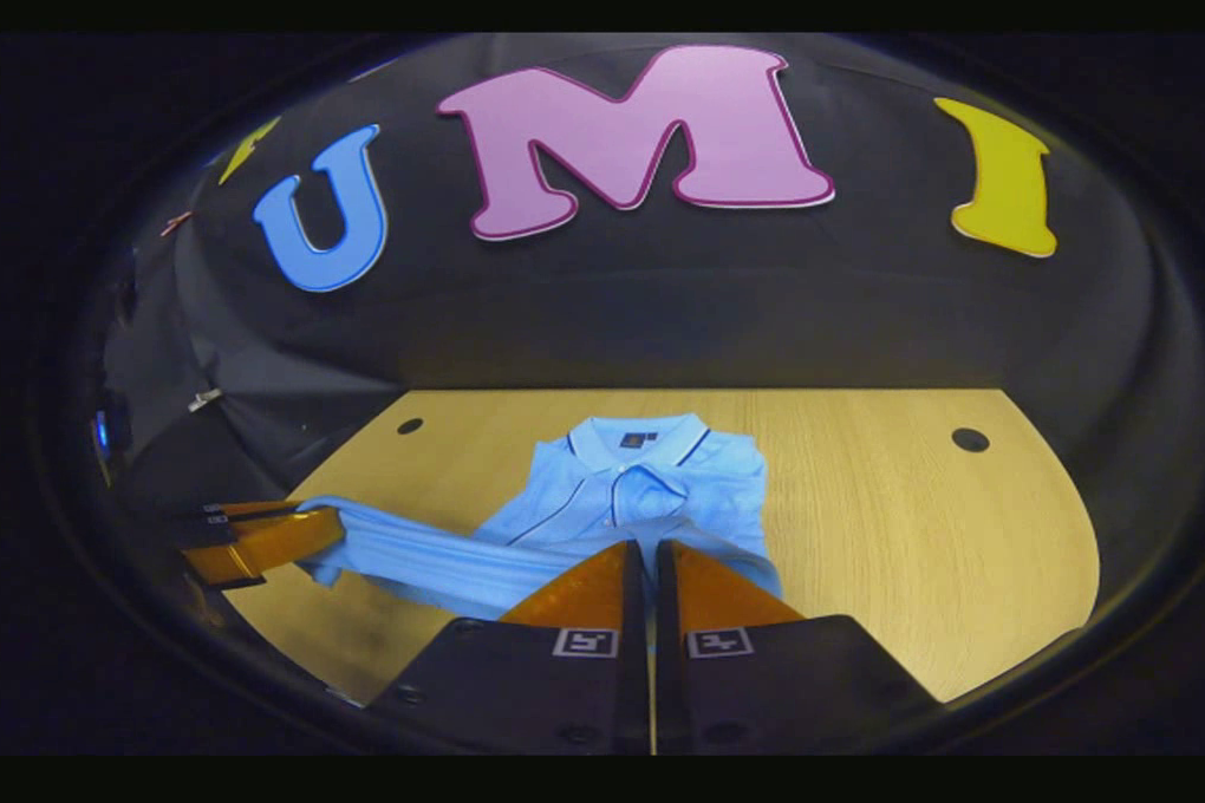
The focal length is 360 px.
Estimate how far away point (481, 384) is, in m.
0.61
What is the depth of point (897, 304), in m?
0.34
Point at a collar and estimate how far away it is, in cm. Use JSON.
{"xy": [683, 430], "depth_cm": 46.6}
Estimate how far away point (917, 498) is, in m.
0.31
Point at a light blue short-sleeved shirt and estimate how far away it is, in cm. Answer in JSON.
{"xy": [646, 480], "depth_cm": 39.5}
